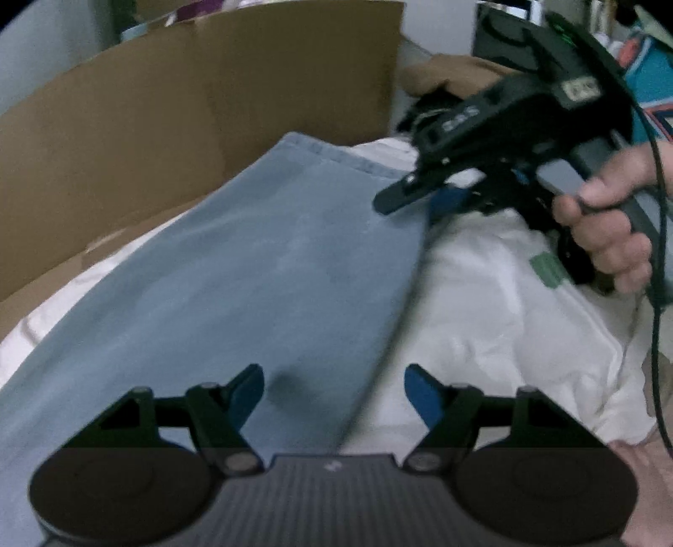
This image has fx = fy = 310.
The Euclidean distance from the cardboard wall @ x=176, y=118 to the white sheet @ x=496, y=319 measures 13 inches.
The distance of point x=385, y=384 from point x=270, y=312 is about 3 inches.
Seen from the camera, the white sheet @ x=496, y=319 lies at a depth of 8 inches.
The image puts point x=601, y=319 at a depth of 7 inches.
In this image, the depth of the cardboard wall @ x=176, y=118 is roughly 10 inches.
